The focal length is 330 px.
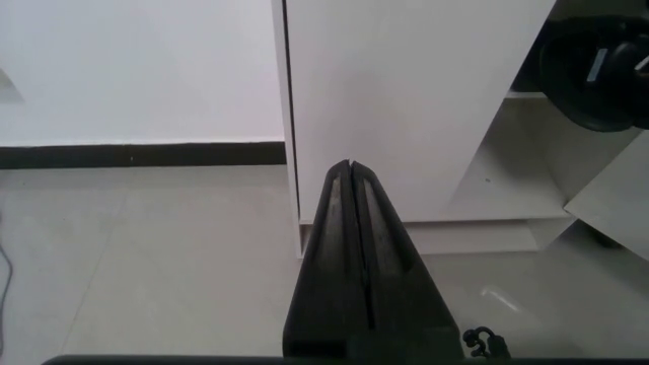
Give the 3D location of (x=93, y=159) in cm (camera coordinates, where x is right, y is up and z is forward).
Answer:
(-54.5, 6.4, 78.7)

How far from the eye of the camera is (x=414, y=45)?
0.336 meters

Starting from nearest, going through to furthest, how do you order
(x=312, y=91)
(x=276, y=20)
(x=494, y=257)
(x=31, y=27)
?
(x=276, y=20), (x=312, y=91), (x=31, y=27), (x=494, y=257)

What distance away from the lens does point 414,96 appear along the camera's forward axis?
0.384 m

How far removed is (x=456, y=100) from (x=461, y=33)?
8.3 cm

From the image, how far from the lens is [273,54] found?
623 mm

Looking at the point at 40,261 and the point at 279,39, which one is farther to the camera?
the point at 40,261

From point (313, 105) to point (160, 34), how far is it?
0.393 meters

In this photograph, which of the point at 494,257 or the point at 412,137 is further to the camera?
the point at 494,257

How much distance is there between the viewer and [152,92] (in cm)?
67.8

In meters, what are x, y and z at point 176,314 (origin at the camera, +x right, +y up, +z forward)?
(-0.273, -0.243, 0.622)

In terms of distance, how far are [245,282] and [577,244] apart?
2.421 ft

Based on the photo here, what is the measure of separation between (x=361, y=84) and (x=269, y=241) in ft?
1.460

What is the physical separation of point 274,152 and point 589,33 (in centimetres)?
60.8

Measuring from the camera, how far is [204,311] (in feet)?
2.057

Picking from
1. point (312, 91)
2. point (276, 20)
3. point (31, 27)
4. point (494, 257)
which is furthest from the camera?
point (494, 257)

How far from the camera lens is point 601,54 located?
36.1 cm

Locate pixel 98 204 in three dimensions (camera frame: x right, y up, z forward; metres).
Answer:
(-0.511, -0.041, 0.755)

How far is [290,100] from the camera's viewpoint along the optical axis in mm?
379

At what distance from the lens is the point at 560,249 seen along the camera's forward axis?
0.727 m

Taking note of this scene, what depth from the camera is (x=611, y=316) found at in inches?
25.45

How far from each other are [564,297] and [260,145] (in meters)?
0.731

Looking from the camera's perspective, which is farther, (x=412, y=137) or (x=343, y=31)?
(x=412, y=137)
